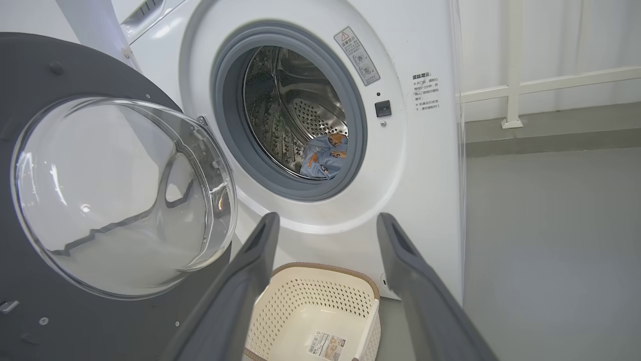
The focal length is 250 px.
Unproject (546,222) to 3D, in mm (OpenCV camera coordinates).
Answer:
(588, 108, 613)

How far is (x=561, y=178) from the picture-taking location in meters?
0.744

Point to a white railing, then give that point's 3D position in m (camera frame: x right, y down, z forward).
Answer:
(511, 64), at (0.664, -0.402, 0.821)

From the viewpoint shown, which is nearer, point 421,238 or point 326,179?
point 421,238

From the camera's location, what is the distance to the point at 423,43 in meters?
0.267

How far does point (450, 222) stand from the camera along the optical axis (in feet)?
1.208

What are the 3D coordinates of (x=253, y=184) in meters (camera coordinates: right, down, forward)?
(-0.148, 0.008, 0.552)

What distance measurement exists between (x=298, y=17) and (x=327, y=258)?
18.12 inches

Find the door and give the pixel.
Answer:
[75,64]

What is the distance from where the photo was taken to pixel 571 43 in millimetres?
771

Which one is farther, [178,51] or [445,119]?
[178,51]

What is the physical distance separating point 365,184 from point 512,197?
0.602m

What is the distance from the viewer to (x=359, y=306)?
1.695 ft

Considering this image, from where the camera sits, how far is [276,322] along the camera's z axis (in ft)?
1.820

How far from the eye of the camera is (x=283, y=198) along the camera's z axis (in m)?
0.538

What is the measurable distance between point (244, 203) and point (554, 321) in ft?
2.121

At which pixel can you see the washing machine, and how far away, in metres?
[416, 165], 0.346 metres

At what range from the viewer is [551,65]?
825 mm

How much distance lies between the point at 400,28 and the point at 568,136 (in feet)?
3.224
